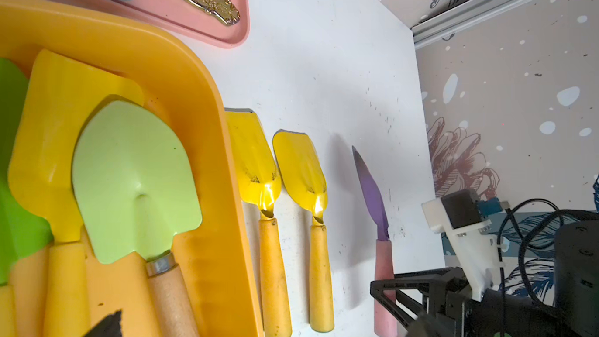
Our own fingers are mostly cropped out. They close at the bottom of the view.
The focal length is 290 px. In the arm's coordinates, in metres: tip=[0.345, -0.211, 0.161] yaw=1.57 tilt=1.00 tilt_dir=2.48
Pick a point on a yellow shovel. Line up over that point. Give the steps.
Yellow shovel: pixel (304, 178)
Spot straight below the gripper: (118, 283)
Gap right in the picture ≈ 0.165 m
Gap up in the picture ≈ 0.086 m
Picture right, in the arm's axes = (cos(yaw), sin(yaw)) = (cos(1.57), sin(1.57)) = (0.001, 1.000)
Picture up, in the arm's axes = (-sin(yaw), cos(yaw)) = (-1.000, 0.001)
Move = gap right * picture right + gap up * picture up = 0.165 * (0.001, 1.000) + 0.086 * (-1.000, 0.001) = (-0.086, 0.165) m
Goal = tip + move = (0.345, -0.211) + (-0.086, 0.165) = (0.259, -0.046) m
Distance to move = sqrt((-0.086)^2 + 0.165^2) = 0.186 m
Lined up before moving (within 0.02 m)? 0.186 >= 0.02, so no
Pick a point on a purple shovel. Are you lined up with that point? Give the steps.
Purple shovel: pixel (385, 322)
Spot straight below the gripper: (118, 283)
Gap right in the picture ≈ 0.268 m
Gap up in the picture ≈ -0.056 m
Picture right, in the arm's axes = (cos(yaw), sin(yaw)) = (cos(1.57), sin(1.57)) = (0.001, 1.000)
Picture up, in the arm's axes = (-sin(yaw), cos(yaw)) = (-1.000, 0.001)
Move = gap right * picture right + gap up * picture up = 0.268 * (0.001, 1.000) + (-0.056) * (-1.000, 0.001) = (0.056, 0.268) m
Goal = tip + move = (0.345, -0.211) + (0.056, 0.268) = (0.401, 0.057) m
Distance to move = sqrt(0.056^2 + 0.268^2) = 0.274 m
Lined up (within 0.02 m)? 0.274 >= 0.02, so no
